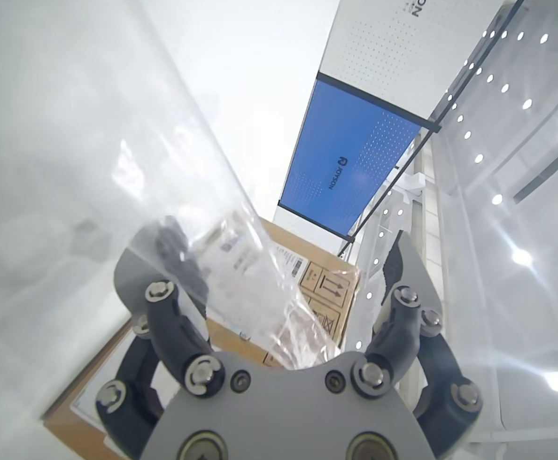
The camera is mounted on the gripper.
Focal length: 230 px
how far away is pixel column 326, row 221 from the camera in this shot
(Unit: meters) Approx. 2.672 m
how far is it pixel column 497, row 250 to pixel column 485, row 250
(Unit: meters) Approx. 0.260 m
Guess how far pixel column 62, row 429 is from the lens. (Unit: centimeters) Approx. 12.8 cm
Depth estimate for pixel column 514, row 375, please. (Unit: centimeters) Approx. 320.9 cm
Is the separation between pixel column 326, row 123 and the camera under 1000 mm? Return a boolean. False
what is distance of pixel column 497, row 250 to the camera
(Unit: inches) Approx. 165.8 in
